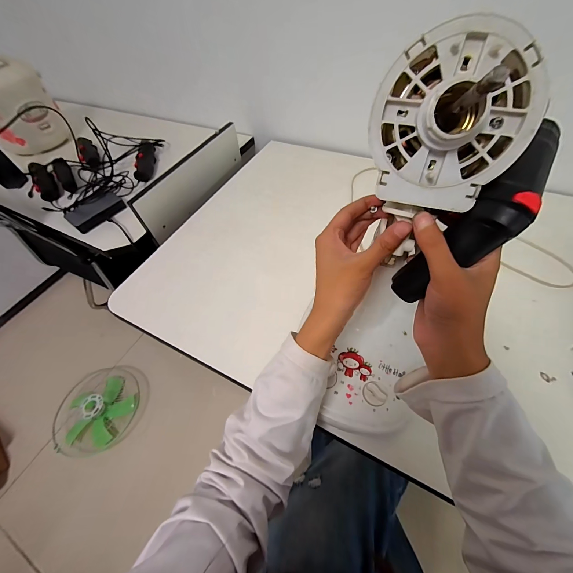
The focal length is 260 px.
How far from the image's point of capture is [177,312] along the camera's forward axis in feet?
1.742

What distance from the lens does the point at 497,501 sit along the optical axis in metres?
0.199

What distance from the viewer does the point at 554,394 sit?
369mm

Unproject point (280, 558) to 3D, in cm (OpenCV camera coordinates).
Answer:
(-1.0, 42.0, 40.0)

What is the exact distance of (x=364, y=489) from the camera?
1.368 ft

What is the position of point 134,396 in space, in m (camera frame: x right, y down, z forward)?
(-0.620, 0.450, 1.056)

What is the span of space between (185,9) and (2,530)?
2.101 m

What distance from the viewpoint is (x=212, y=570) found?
0.617ft

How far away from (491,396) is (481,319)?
0.057m

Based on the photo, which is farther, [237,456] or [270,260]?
[270,260]

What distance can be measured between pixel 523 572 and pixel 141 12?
173.8 cm

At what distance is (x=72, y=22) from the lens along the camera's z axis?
37.42 inches

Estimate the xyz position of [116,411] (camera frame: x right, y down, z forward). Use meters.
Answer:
(-0.674, 0.496, 1.025)

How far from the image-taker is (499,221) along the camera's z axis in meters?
0.175

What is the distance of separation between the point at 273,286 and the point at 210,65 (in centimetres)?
126.5

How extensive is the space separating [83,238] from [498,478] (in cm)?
84.0

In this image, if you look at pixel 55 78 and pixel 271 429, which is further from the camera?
pixel 55 78

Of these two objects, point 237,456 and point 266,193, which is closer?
point 237,456

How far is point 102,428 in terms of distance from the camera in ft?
3.255

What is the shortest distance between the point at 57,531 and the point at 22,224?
1.126 metres

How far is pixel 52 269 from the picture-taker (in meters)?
1.456

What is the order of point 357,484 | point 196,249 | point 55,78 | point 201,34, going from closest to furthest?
point 357,484
point 196,249
point 55,78
point 201,34

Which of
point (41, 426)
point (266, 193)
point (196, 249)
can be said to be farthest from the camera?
point (41, 426)
